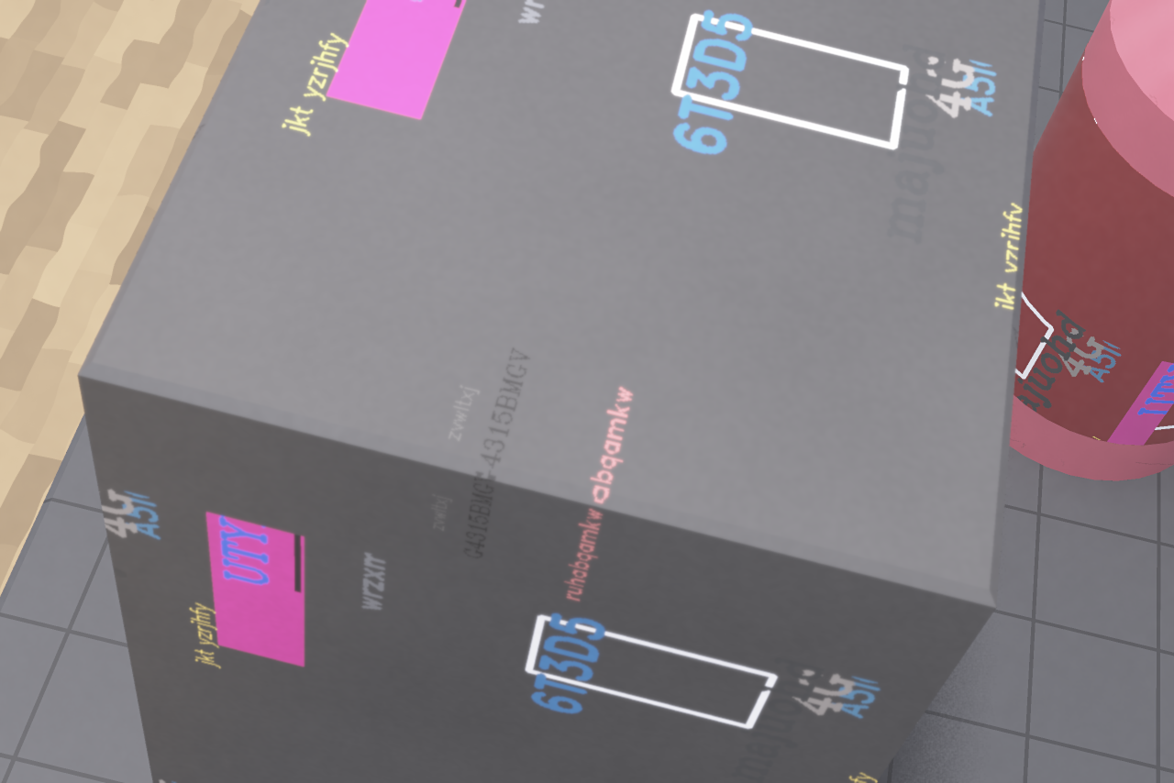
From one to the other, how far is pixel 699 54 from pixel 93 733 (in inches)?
9.10

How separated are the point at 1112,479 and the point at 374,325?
303 mm

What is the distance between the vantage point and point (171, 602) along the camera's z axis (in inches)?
5.68

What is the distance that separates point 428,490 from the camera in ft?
0.399

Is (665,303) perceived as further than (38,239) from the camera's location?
No

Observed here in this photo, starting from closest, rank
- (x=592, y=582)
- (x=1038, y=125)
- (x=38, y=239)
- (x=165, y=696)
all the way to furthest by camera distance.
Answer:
(x=592, y=582) < (x=165, y=696) < (x=1038, y=125) < (x=38, y=239)

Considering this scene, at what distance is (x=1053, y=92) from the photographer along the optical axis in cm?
46.7

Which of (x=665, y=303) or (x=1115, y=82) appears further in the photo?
(x=1115, y=82)

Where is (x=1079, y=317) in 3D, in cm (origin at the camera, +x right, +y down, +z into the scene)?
(10.2, -1.5, 35.9)

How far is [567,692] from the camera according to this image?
14.2 cm

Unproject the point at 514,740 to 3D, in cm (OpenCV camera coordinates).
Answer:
(-0.6, 3.0, 15.2)

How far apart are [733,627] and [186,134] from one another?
4.180 ft

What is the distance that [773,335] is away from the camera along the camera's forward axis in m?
0.128

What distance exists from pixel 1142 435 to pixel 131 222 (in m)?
1.024

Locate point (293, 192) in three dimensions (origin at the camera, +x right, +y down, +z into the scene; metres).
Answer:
(-0.022, -0.015, 0.130)

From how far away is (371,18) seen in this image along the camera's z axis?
5.58 inches

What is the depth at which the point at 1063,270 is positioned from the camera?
0.356m

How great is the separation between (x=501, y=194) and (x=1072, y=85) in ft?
0.793

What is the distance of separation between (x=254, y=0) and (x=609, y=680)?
4.494 feet

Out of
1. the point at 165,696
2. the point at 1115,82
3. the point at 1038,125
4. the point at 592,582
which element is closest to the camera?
the point at 592,582

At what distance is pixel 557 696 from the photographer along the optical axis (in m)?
0.143

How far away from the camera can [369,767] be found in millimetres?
163

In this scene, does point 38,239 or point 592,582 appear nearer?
point 592,582
